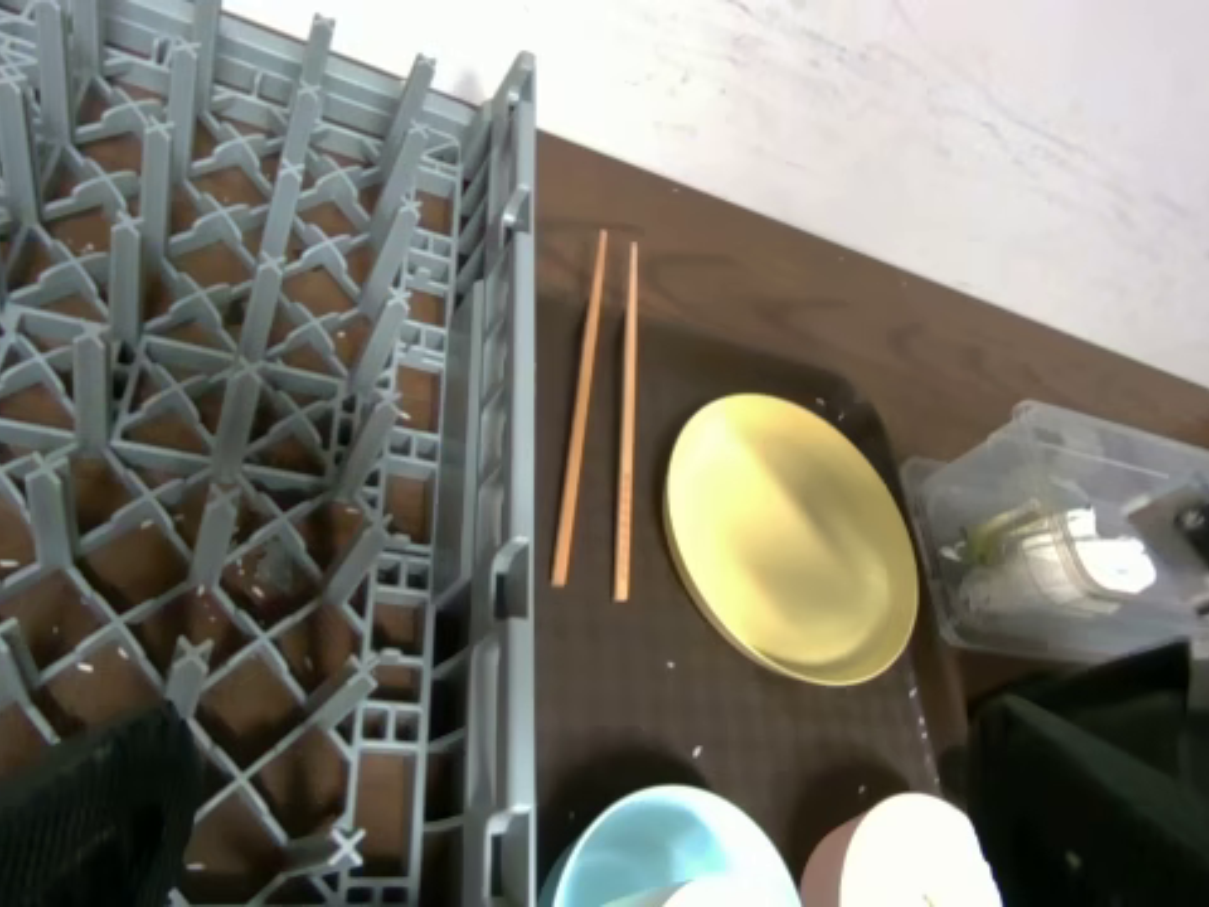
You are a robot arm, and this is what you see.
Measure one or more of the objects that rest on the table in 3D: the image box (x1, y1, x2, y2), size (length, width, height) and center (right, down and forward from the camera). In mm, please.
yellow plate: [665, 396, 917, 685]; [180, 162, 17]; [114, 51, 504] mm

